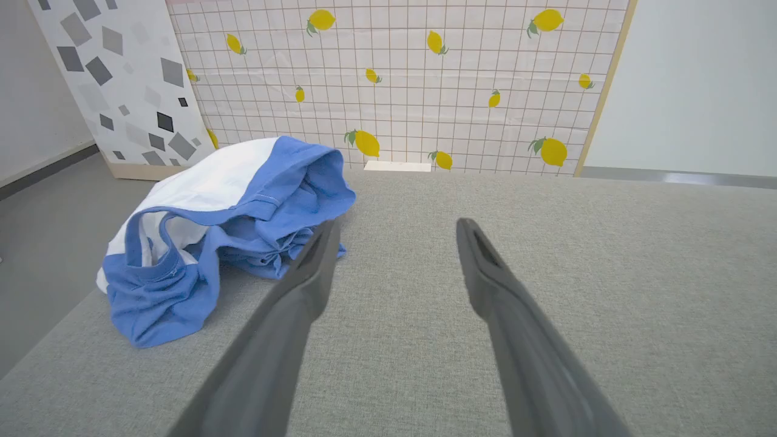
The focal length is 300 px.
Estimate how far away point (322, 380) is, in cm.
21.0
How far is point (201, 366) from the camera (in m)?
0.22
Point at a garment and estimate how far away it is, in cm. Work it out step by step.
Pixel: (224, 225)
Endpoints: (109, 300), (340, 153)
Apparent span = sqrt((340 - 109)^2 + (300 - 153)^2) = 274 px
Physical span: about 25.8 cm
Distance = focal length * physical span / apparent span = 300 * 25.8 / 274 = 28.2 cm
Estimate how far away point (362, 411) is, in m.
0.19
